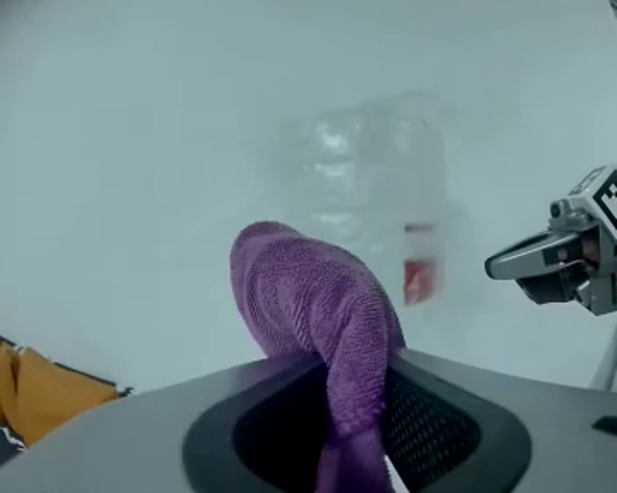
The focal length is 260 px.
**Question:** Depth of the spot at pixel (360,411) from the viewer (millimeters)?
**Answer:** 89 mm.

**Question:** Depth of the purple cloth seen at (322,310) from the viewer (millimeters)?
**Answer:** 103 mm.

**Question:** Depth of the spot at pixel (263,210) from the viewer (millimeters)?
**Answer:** 657 mm.

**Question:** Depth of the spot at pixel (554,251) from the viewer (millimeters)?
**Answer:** 211 mm.

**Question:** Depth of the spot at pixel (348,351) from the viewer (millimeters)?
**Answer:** 94 mm.

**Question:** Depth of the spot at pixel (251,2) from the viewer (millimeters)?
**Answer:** 608 mm.

